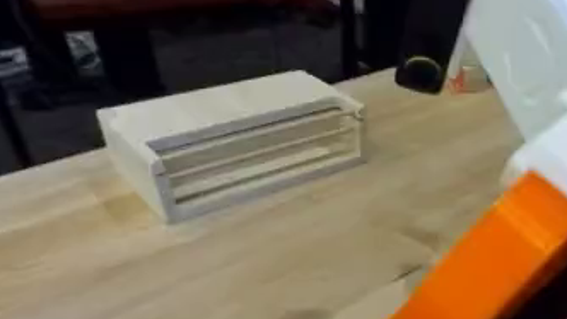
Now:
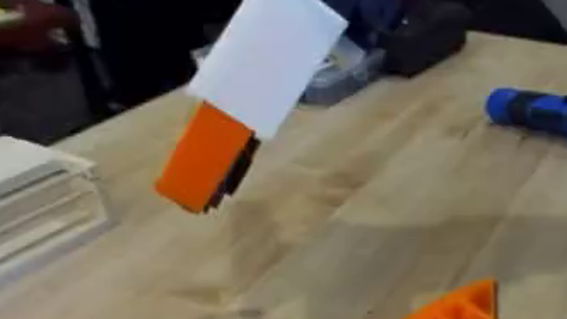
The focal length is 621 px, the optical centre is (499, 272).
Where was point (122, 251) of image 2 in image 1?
[366, 185]
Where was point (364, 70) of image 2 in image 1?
out of view
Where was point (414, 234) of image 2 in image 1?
out of view
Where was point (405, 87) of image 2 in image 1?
out of view
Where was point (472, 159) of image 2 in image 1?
out of view
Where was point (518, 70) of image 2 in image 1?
out of view
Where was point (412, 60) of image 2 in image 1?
out of view
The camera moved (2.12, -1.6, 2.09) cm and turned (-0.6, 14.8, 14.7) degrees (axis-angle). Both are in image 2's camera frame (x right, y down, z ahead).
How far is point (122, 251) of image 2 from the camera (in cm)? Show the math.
Match in image 1: (366, 185)
Lens distortion: small
Corrected for the turn = (366, 185) rotated by (0.6, -14.8, -14.7) degrees = (164, 232)
Shift in x = 164 - 122 = 42 px
Pixels from centre = 164 - 499 = -335 px
Depth = (focal length × move right - pixels from centre × move ahead) / shift = (621 × 2.12 - (-335) × 2.09) / 42 = (1316.52 - (-700.15)) / 42 = 2016.67 / 42 = 48.0 cm
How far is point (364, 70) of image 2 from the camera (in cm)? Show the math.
Match in image 1: out of view, so can't triangulate
Depth ≈ 75.4 cm
